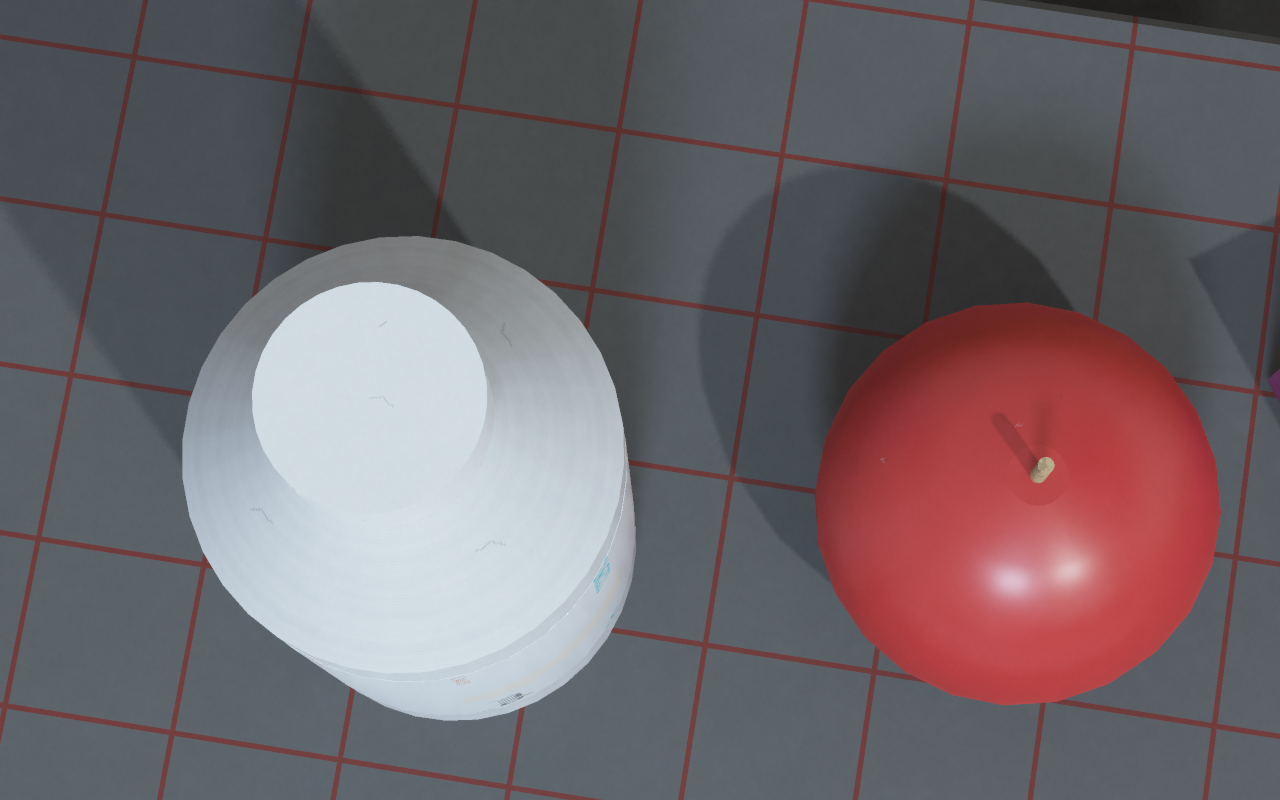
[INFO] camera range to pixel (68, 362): 51.1 centimetres
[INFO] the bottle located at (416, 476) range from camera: 36.2 centimetres
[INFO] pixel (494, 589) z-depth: 39.3 centimetres
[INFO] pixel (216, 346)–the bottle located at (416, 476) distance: 6.0 centimetres
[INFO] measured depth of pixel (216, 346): 40.9 centimetres
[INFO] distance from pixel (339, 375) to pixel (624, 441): 6.3 centimetres
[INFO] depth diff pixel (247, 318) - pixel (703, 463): -10.0 centimetres
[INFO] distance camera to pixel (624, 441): 41.5 centimetres
